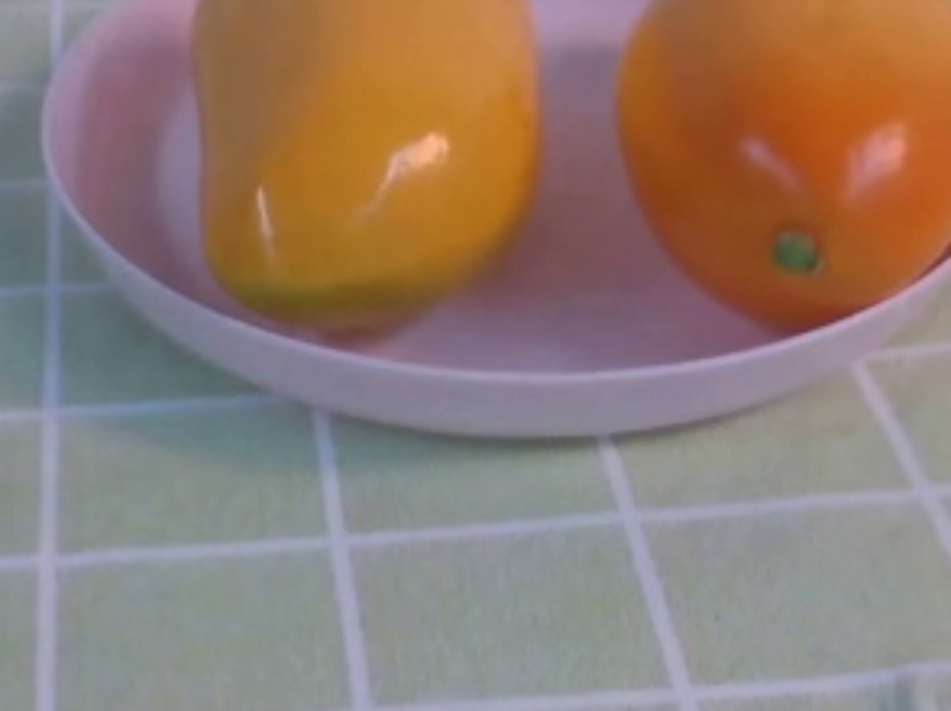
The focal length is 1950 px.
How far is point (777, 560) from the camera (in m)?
0.315
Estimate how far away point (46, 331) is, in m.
0.374
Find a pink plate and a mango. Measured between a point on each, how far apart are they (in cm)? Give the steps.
Pink plate: at (580, 337), depth ≈ 36.0 cm
Mango: at (357, 30), depth ≈ 34.1 cm
Offset in the image plane ≈ 6.7 cm
Depth offset = 36.0 - 34.1 = 1.9 cm
Straight-line distance = √(offset in the image plane² + depth offset²) = √(6.7² + 1.9²) = 7.0 cm
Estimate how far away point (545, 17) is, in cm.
44.6
